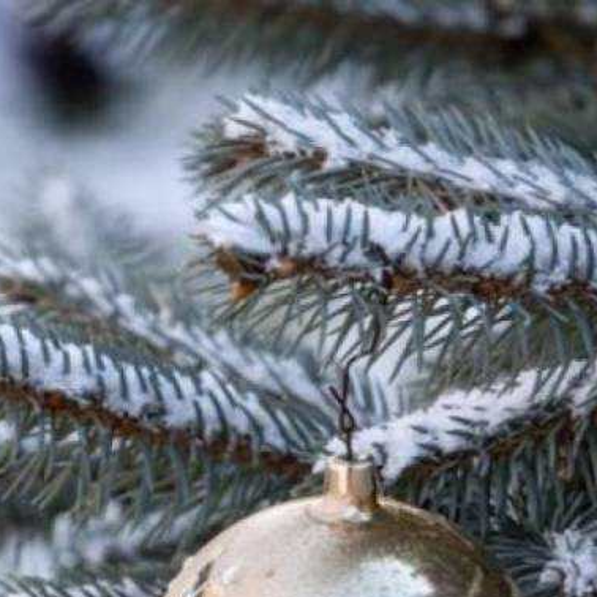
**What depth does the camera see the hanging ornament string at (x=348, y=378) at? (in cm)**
45.6 centimetres

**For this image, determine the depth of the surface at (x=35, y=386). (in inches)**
17.5 inches

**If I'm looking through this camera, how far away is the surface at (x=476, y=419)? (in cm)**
46.8 centimetres

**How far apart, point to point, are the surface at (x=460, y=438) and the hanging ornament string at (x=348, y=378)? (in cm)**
2.6 centimetres

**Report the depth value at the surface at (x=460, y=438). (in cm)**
46.9 centimetres

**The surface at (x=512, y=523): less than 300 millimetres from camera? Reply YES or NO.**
NO

